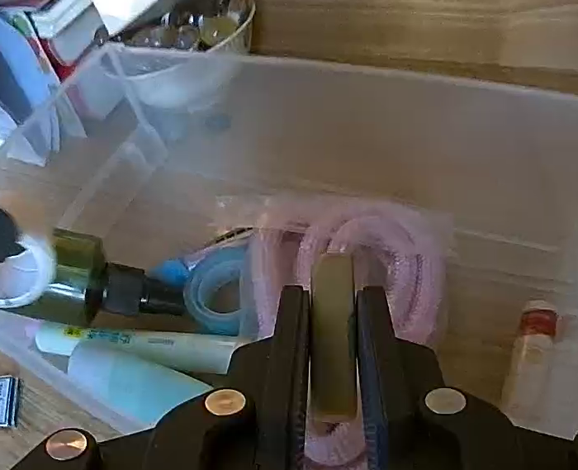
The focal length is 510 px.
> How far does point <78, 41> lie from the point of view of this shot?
The z-distance from the camera to point <78, 41> is 30.2 centimetres.
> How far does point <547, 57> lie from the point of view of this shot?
The z-distance from the camera to point <547, 57> is 27.7 centimetres.
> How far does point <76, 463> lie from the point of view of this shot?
The z-distance from the camera to point <76, 463> is 6.9 centimetres.
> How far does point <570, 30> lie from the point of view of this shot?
The z-distance from the camera to point <570, 30> is 25.6 centimetres.
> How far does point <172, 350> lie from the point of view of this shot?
The z-distance from the camera to point <172, 350> is 20.0 centimetres.
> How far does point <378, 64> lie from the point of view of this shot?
The z-distance from the camera to point <378, 64> is 32.6 centimetres.
